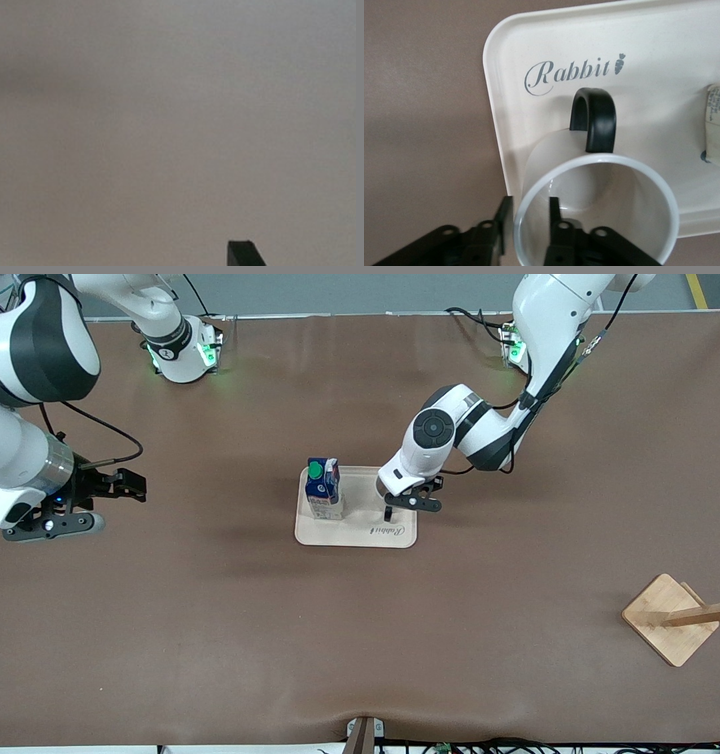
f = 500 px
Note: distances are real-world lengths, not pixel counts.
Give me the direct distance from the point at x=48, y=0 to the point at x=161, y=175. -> 21.4 cm
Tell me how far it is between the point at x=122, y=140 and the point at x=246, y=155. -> 13.0 cm
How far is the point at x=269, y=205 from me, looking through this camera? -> 56.2 cm
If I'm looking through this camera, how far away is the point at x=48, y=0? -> 46.1 cm
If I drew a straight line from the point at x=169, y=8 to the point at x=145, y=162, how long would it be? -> 16.2 cm
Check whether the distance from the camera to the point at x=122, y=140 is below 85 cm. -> yes
